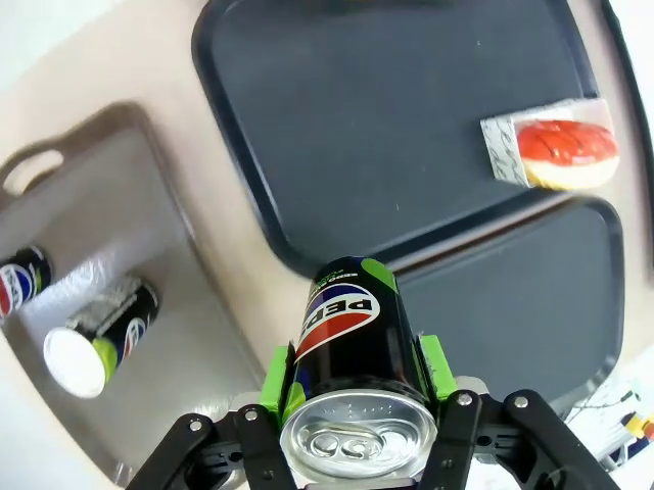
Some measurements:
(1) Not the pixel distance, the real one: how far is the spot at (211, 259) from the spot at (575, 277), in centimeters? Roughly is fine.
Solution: approximately 39 cm
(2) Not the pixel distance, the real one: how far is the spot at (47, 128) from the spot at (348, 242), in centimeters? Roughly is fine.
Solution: approximately 28 cm
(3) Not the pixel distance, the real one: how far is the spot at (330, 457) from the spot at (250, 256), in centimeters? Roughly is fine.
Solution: approximately 22 cm
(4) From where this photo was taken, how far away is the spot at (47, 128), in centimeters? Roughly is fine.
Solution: approximately 24 cm
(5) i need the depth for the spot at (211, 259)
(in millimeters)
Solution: approximately 300 mm
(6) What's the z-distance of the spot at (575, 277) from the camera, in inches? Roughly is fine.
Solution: approximately 14 in
